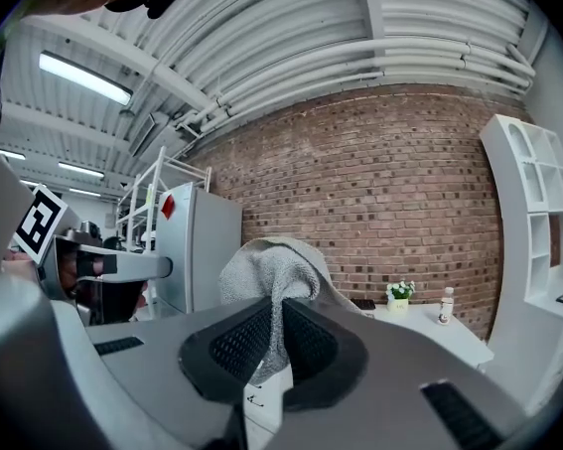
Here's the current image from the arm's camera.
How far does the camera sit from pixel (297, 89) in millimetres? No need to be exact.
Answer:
About 1092 millimeters
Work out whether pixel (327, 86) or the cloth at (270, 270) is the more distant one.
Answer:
Pixel (327, 86)
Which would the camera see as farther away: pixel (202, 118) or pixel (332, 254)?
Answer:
Pixel (202, 118)
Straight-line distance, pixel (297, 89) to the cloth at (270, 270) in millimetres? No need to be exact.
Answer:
About 1623 millimeters
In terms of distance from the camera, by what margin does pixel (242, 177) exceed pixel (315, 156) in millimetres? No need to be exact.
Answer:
About 307 millimeters
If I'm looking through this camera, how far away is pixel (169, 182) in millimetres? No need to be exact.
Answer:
About 1522 millimeters
